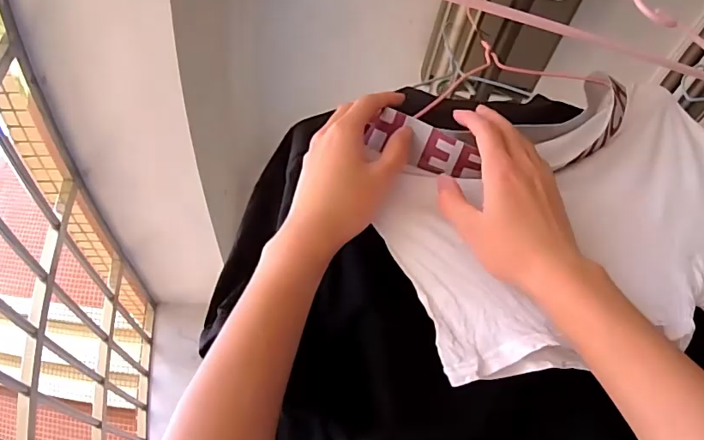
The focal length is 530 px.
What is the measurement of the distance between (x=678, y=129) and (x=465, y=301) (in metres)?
0.319

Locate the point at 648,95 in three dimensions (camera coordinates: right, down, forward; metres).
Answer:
(0.328, -0.143, 0.516)

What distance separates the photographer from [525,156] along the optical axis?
39.3cm

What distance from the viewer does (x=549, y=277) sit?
32.9 cm

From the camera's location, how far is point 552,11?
1.056 meters

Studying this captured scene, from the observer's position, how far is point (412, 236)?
421 millimetres

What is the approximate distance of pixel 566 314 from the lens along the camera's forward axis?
319 mm

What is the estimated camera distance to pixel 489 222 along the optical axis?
372mm

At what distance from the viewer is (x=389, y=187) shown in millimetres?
423

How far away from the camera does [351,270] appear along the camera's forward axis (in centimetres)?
45.1

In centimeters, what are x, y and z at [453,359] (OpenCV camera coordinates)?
(6.9, 9.9, 36.2)

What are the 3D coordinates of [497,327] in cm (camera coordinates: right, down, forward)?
(10.5, 7.9, 37.3)

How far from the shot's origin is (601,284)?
1.053 ft
